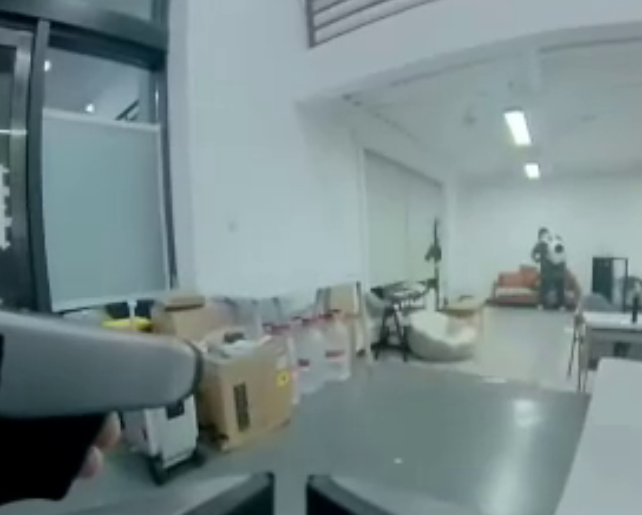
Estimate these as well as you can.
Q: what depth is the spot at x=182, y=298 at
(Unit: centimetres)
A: Approximately 192.5 cm.
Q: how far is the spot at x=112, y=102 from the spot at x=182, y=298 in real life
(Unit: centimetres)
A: Approximately 155.2 cm.
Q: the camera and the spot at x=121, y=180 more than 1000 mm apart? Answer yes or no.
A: Yes.
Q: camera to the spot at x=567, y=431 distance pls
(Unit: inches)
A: Approximately 62.3 in.
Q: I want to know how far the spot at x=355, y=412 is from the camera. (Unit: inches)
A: Approximately 81.2 in.
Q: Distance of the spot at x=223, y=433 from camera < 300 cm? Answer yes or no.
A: Yes.
